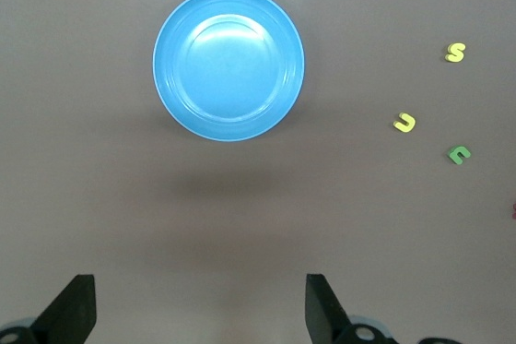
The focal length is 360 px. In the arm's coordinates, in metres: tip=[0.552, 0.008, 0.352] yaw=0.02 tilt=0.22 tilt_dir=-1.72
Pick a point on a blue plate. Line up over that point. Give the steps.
Blue plate: pixel (228, 51)
Where the gripper would land: (225, 115)
Offset right in the picture ≈ 0.006 m
Offset up in the picture ≈ 0.087 m
Picture right, in the arm's axes = (cos(yaw), sin(yaw)) = (cos(0.02), sin(0.02)) = (1.000, 0.020)
Picture up, in the arm's axes = (-sin(yaw), cos(yaw)) = (-0.020, 1.000)
Move = offset right · picture right + offset up · picture up = 0.006 · (1.000, 0.020) + 0.087 · (-0.020, 1.000) = (0.004, 0.087) m
Target = tip + move = (0.552, 0.008) + (0.004, 0.087) = (0.556, 0.095) m
Distance to move = √(0.004² + 0.087²) = 0.087 m
Lined up before moving (within 0.02 m)? 0.087 ≥ 0.02, so no
